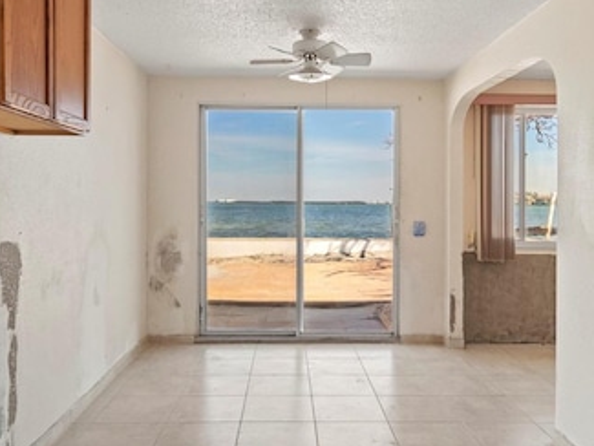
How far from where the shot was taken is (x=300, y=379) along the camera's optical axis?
4.17 meters

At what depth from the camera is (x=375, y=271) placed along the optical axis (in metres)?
13.4

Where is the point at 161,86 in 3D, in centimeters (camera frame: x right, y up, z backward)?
(-127, 126, -524)

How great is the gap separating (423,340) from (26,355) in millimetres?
3686

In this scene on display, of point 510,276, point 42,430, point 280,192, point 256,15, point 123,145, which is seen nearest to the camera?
point 42,430

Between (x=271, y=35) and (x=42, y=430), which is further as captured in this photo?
(x=271, y=35)

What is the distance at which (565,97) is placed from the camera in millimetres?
2986

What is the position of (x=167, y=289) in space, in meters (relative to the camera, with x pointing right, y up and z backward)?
(-1.23, -0.64, -5.24)

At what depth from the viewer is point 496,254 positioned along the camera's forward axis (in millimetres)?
5309

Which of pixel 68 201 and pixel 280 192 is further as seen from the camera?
pixel 280 192

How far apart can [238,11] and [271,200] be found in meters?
3.95

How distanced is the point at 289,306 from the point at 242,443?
6397 mm

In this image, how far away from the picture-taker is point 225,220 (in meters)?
18.3

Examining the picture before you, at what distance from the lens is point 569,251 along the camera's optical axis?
296 cm

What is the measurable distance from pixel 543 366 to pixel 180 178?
359 cm

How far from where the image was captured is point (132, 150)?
4.73 m

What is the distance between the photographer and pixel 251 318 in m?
8.21

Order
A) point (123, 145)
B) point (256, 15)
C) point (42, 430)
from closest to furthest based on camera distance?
point (42, 430) → point (256, 15) → point (123, 145)

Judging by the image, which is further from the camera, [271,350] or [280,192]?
[280,192]

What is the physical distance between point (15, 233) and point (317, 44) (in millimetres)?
2130

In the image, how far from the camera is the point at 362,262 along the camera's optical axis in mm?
14341

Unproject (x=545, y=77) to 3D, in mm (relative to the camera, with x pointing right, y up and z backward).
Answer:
(2226, 1296, -5105)

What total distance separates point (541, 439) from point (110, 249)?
310cm
